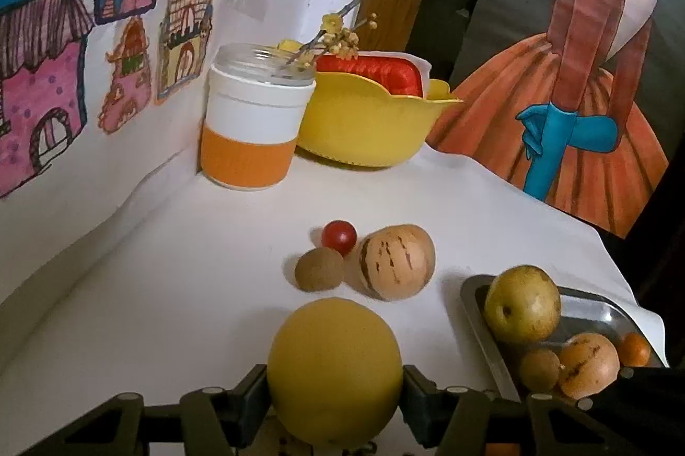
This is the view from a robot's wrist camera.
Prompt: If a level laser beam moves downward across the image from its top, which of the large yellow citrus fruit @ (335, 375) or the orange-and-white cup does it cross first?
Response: The orange-and-white cup

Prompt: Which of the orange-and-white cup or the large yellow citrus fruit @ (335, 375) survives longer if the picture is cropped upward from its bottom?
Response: The orange-and-white cup

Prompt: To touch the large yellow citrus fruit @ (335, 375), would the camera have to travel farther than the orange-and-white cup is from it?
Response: No

